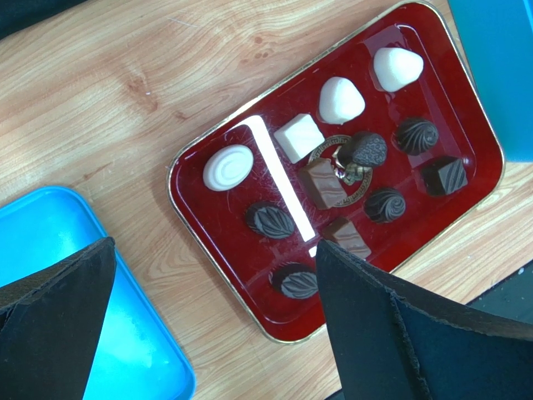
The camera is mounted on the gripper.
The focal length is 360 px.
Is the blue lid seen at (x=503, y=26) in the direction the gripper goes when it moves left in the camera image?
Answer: no
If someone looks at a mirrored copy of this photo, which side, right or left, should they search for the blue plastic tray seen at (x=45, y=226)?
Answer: right
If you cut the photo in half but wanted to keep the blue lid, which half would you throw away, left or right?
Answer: left
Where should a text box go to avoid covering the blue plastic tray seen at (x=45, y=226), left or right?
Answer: right
